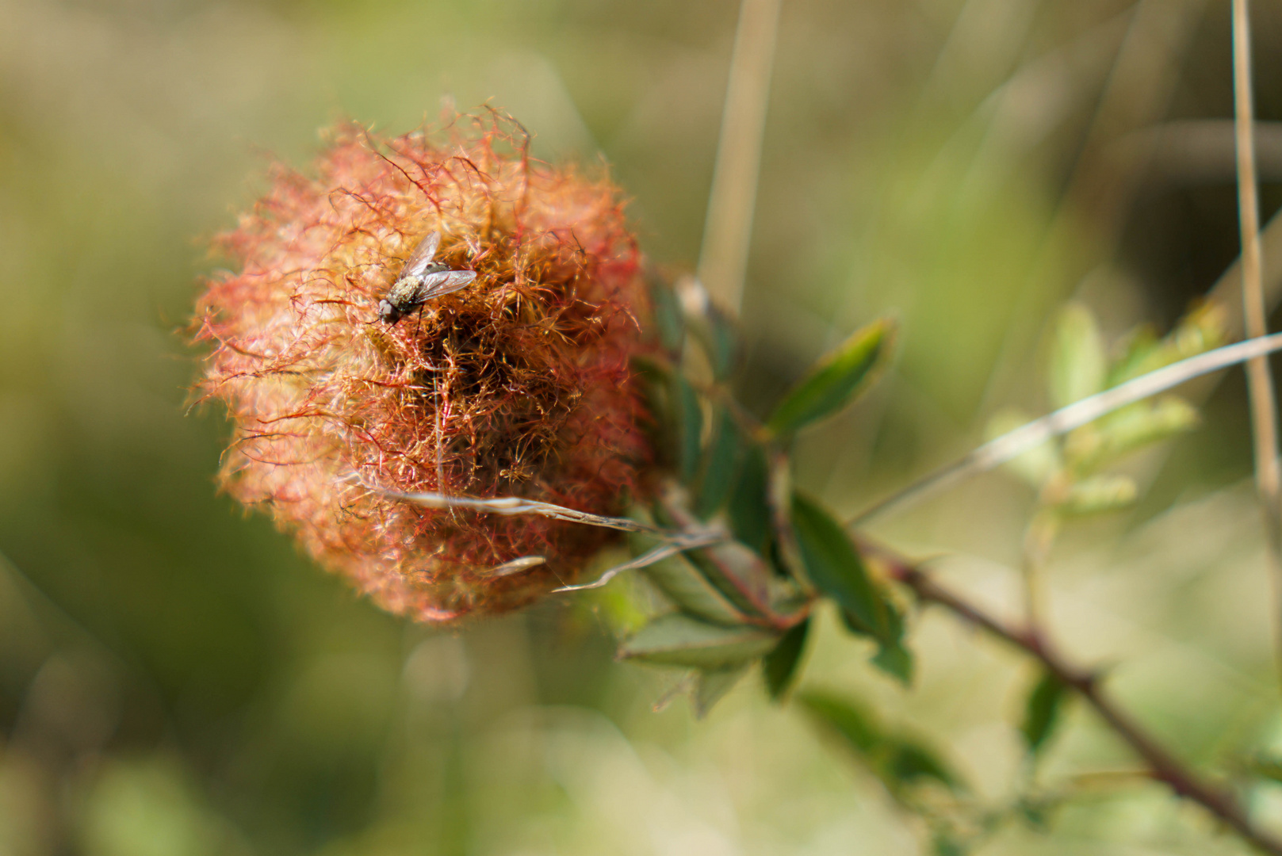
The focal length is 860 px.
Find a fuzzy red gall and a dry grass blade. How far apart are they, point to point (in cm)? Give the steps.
Fuzzy red gall: pixel (434, 364), depth ≈ 7.0 cm
Dry grass blade: pixel (527, 508), depth ≈ 6.0 cm
Difference across the image ≈ 1.4 cm
Depth difference = 7.0 - 6.0 = 1.0 cm
Total distance = √(difference across the image² + depth difference²) = √(1.4² + 1.0²) = 1.7 cm
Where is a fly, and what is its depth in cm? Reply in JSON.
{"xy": [421, 282], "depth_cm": 6.8}
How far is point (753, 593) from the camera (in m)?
0.075
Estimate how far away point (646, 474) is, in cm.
8.2
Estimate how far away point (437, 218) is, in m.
0.074
